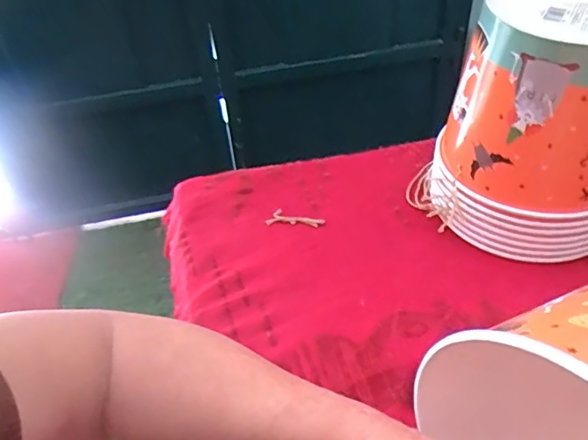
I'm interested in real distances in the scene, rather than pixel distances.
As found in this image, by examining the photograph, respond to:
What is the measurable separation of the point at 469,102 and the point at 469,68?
0.03 m

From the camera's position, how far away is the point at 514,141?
1.254 feet

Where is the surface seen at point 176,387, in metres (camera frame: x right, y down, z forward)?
(-0.067, 0.096, 0.294)

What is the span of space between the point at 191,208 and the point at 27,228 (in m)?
1.80

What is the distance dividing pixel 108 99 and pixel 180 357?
166.0 cm

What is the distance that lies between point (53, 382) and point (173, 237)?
0.735ft

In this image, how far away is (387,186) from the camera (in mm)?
519

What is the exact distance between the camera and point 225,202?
505 millimetres

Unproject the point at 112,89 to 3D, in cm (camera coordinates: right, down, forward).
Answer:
(-62.2, -44.5, 175.6)

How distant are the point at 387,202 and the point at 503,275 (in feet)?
0.42

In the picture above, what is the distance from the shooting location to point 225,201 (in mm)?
506

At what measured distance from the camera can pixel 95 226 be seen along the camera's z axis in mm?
1853

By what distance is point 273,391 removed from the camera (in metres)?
0.29

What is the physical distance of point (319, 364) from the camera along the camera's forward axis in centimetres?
37.6

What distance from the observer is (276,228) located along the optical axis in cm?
48.3

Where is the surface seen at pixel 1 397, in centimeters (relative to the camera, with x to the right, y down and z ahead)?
(-14.3, 8.7, 25.2)

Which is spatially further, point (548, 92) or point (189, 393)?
point (548, 92)

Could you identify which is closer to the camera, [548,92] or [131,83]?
[548,92]

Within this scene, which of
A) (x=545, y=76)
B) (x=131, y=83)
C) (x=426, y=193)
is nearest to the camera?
(x=545, y=76)

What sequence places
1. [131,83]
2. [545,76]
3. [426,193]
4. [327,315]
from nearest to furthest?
[545,76], [327,315], [426,193], [131,83]

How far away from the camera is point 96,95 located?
175.2 centimetres

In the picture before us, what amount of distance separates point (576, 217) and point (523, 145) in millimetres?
82

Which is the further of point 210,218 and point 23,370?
point 210,218
